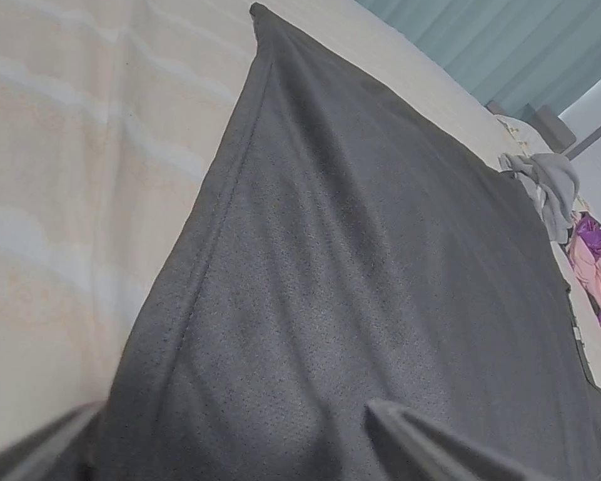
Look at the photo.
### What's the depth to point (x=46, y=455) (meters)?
0.051

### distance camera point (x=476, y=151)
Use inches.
21.5

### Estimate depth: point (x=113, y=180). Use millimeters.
116

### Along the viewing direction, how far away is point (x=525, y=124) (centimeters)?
129.9

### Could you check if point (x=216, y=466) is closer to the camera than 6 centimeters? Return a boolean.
false

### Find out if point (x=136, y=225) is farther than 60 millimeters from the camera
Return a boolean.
true

